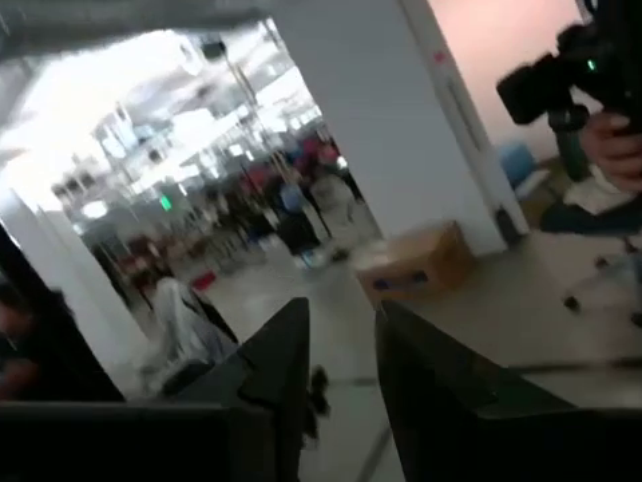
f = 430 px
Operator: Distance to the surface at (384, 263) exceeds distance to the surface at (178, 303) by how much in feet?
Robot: 3.2
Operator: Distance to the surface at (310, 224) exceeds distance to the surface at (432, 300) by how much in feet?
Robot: 7.0
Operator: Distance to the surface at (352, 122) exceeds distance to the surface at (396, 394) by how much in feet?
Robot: 11.7
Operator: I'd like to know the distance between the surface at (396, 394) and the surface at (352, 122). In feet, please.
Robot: 12.2
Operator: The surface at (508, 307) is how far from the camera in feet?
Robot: 8.8
